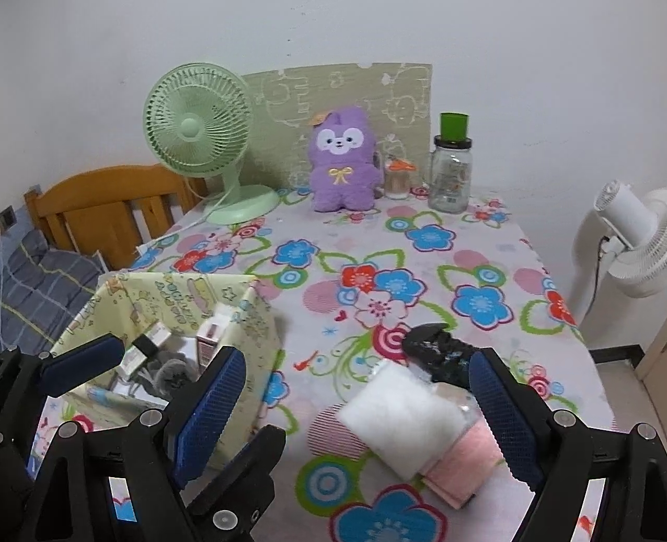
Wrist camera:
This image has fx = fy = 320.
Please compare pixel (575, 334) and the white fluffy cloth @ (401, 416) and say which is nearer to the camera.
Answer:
The white fluffy cloth @ (401, 416)
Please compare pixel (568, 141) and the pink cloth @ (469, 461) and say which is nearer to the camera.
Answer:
The pink cloth @ (469, 461)
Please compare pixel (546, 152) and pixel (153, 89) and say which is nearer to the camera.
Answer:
Pixel (153, 89)
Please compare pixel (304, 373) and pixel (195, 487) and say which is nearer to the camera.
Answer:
Pixel (195, 487)
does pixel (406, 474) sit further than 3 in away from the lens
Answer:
Yes
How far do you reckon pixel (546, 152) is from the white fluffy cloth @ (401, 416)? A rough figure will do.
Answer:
27 in
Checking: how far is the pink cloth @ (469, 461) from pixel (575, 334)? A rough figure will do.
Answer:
9 in
